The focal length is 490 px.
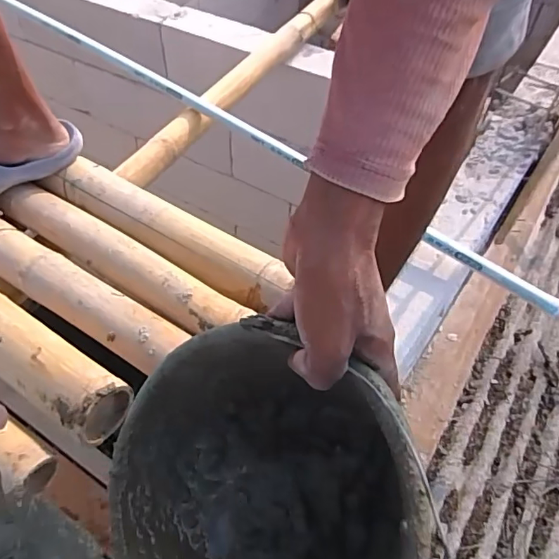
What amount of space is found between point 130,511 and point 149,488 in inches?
1.01

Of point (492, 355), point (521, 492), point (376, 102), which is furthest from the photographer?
point (492, 355)

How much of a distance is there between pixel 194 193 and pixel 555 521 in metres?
1.309

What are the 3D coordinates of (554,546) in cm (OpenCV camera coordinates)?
(67.0, 66.1, 124.6)

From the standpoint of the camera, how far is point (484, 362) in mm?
1648

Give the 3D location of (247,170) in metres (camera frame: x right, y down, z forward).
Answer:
(-0.098, -0.308, 1.443)

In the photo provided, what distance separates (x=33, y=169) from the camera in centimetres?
69.2

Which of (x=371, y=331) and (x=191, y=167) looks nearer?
(x=371, y=331)

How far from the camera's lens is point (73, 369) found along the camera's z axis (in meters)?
0.512

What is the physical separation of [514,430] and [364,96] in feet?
4.853

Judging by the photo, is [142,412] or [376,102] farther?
[142,412]

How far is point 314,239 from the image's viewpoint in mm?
285

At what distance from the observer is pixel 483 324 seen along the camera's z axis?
178.4cm

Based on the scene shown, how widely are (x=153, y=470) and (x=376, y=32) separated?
36.7 centimetres

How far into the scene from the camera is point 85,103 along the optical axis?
62.76 inches

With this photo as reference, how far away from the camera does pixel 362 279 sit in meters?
0.288

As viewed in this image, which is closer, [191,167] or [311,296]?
[311,296]

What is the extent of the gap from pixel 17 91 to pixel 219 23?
736 millimetres

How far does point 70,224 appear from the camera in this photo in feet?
2.175

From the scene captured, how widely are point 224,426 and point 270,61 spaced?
870mm

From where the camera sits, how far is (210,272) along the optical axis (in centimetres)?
63.6

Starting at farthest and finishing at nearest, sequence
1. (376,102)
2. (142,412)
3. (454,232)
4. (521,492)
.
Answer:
(521,492)
(454,232)
(142,412)
(376,102)

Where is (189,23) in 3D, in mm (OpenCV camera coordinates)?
(-225, -617, 1234)
